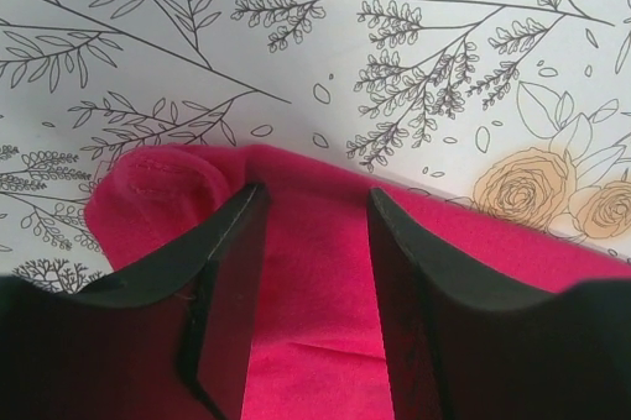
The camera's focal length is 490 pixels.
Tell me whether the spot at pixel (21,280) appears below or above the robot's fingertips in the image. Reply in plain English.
In the image, the spot at pixel (21,280) is below the robot's fingertips.
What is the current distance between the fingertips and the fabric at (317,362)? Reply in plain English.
The fabric at (317,362) lies roughly 6.8 centimeters from the fingertips.
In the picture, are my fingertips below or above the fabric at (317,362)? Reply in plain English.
The fingertips appear above the fabric at (317,362) in the picture.
